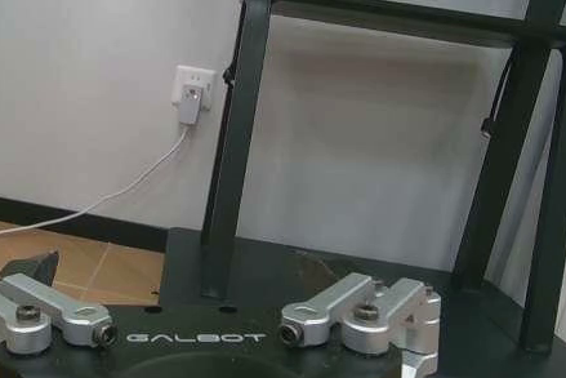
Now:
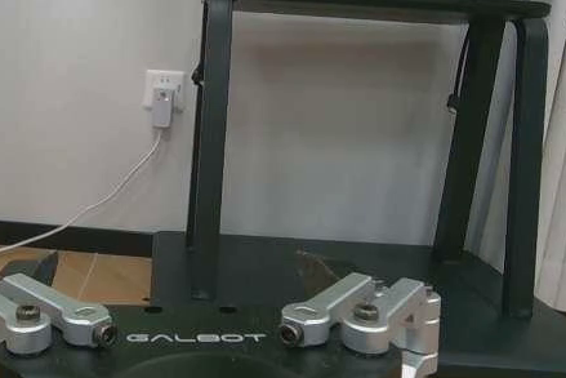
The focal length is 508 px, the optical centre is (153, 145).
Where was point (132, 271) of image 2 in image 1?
[144, 265]
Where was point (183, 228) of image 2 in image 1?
[199, 227]
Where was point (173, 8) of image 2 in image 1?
[211, 6]
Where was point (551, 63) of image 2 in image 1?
out of view
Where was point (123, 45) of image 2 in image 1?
[157, 39]
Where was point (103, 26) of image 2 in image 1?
[140, 18]
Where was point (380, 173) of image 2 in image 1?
[405, 192]
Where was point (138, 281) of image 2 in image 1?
[150, 275]
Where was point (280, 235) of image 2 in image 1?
[296, 244]
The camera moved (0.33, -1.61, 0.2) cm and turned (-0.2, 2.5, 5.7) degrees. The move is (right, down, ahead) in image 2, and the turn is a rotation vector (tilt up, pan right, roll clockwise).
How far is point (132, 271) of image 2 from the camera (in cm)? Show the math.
In image 1: (144, 265)
Lens distortion: small
Without the rotation = (144, 265) rotated by (0.2, -2.5, -5.7) degrees = (134, 265)
Parallax in y = 265 − 271 = -6 px, too small to triangulate
Depth by eye ≈ 112.2 cm
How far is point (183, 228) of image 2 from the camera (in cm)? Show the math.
In image 1: (199, 227)
Lens distortion: small
Without the rotation = (199, 227) rotated by (0.2, -2.5, -5.7) degrees = (185, 221)
Parallax in y = 221 − 228 = -7 px, too small to triangulate
Depth by eye ≈ 118.1 cm
